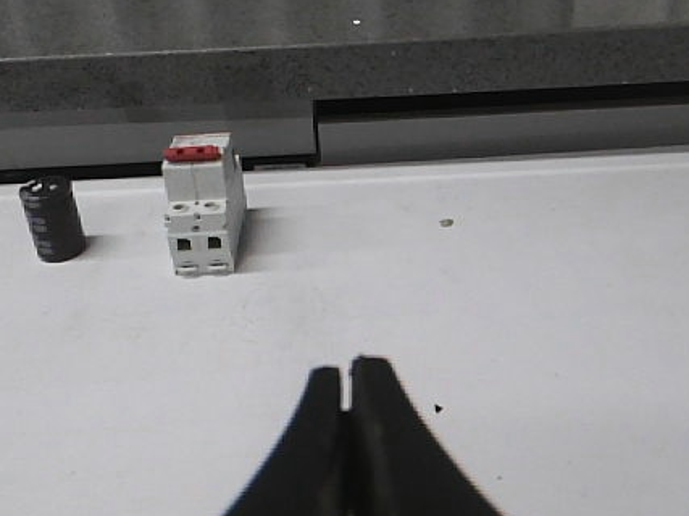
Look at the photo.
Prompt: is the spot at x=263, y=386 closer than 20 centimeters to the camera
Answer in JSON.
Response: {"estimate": false}

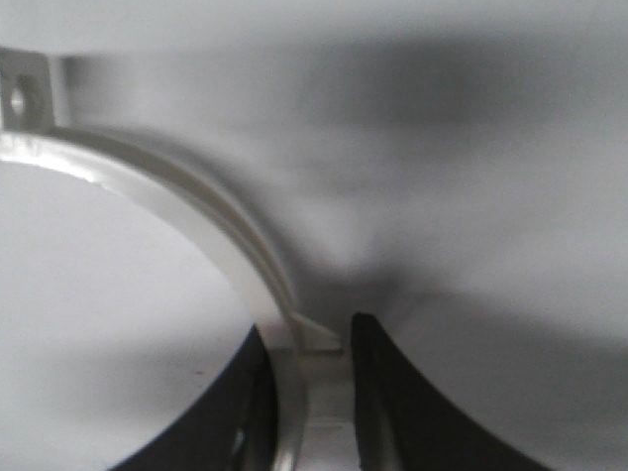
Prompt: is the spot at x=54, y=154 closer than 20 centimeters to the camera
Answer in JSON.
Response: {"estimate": true}

